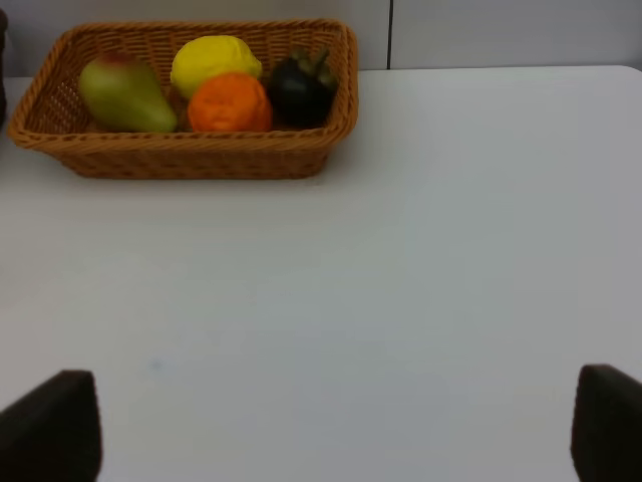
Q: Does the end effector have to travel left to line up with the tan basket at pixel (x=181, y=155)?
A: yes
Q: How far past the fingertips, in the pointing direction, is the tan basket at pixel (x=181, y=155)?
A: roughly 41.0cm
